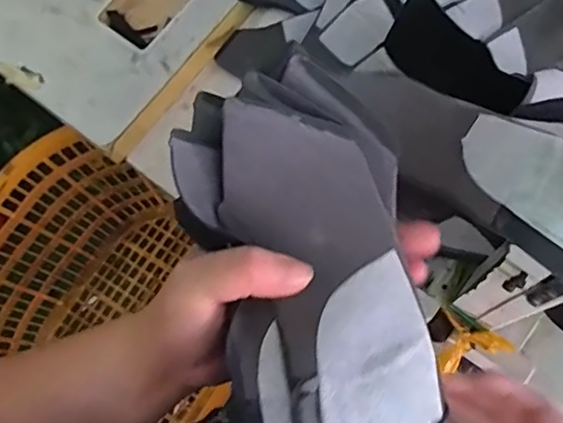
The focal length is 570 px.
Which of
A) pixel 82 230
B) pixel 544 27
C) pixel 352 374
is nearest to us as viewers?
pixel 352 374

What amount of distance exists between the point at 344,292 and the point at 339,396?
0.048 metres

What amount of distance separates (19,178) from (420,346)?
82.9cm

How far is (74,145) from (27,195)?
114 mm

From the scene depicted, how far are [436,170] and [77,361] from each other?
22.9cm

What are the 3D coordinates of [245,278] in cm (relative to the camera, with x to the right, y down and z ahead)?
(-1.6, 3.1, 26.5)

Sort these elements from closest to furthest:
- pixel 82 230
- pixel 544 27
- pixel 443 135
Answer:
pixel 443 135 → pixel 544 27 → pixel 82 230

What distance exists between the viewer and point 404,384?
10.25 inches

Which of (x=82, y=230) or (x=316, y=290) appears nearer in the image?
(x=316, y=290)

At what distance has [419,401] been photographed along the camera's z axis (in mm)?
259

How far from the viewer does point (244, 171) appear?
272mm

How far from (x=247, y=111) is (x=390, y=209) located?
8.4cm

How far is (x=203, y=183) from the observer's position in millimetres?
280

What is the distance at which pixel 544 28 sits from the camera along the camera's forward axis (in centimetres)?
50.5

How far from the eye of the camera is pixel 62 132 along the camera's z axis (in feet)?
3.033

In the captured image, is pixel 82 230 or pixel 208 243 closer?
pixel 208 243

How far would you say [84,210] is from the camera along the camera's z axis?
1086mm

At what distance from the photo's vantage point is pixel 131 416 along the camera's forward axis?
1.044 feet

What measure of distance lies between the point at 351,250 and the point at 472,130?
0.104 meters

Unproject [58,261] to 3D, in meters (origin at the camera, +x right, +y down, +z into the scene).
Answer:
(-0.410, 0.096, 1.102)

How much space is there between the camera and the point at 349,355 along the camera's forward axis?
26.3cm

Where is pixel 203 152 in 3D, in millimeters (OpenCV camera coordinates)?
(-36, -28, 281)
